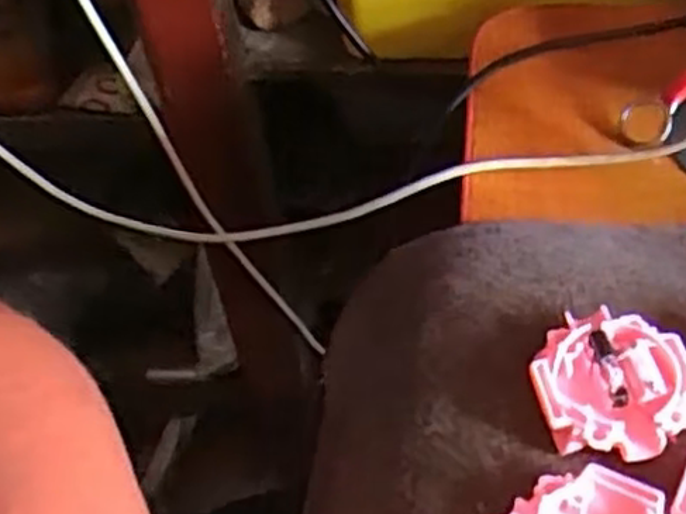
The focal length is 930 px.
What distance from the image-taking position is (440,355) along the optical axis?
33.7cm

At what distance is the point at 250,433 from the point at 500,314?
78.7 cm

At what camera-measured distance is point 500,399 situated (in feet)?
1.024

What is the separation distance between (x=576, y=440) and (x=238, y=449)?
2.771 ft

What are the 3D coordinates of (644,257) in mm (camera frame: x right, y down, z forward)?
(117, 1, 348)

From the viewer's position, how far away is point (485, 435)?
0.994 feet

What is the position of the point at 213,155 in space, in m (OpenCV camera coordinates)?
(-0.077, -0.064, 0.602)

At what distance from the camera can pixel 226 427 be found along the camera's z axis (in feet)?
3.587

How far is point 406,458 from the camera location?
1.026 feet

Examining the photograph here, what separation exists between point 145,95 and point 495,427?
36.3cm

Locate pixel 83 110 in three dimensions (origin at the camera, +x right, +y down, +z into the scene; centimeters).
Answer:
(-18.8, -11.1, 74.1)

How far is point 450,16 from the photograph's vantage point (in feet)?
1.767

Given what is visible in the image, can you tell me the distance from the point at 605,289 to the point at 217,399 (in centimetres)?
79.7

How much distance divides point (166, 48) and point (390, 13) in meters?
0.129

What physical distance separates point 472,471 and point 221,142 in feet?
1.143

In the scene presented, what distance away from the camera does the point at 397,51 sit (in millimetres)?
570

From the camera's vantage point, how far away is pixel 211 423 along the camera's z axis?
1095mm

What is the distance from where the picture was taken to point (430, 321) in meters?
0.351
